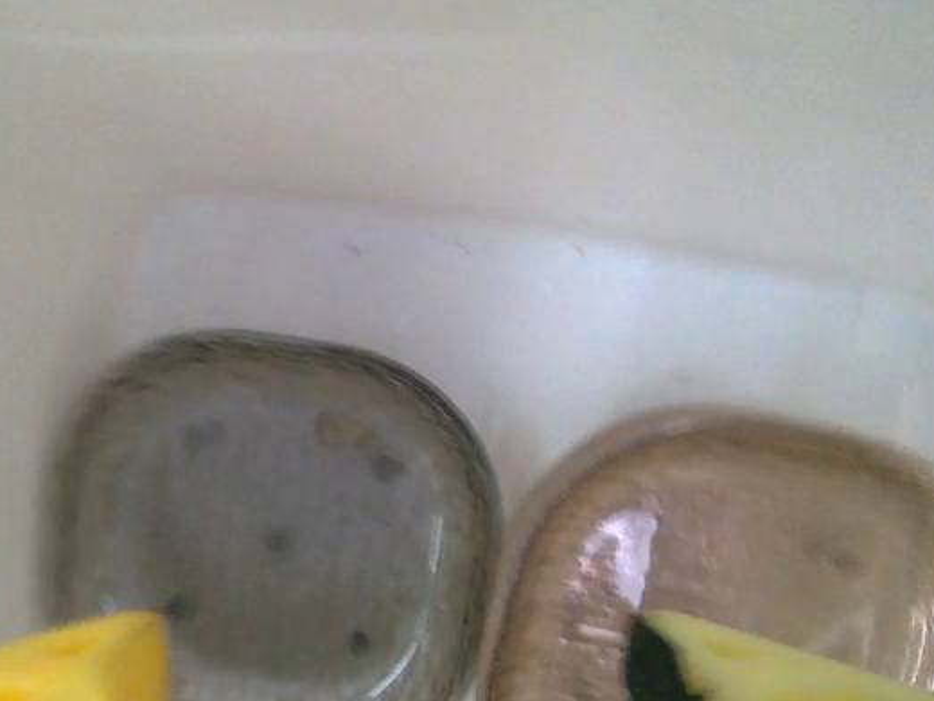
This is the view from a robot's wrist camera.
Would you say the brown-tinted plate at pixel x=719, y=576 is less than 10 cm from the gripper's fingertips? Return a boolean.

false

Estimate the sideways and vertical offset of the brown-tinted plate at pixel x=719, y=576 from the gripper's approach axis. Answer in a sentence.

Move 11 cm to the right and 8 cm down.

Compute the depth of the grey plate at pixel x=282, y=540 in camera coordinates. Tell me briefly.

Looks like 25 cm.

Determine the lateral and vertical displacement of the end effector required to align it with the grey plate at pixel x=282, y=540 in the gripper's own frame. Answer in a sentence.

The alignment correction needed for the grey plate at pixel x=282, y=540 in the gripper frame is 4 cm to the left and 9 cm down.

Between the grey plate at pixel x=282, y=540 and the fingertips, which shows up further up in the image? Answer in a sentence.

The grey plate at pixel x=282, y=540 is further up in the image.

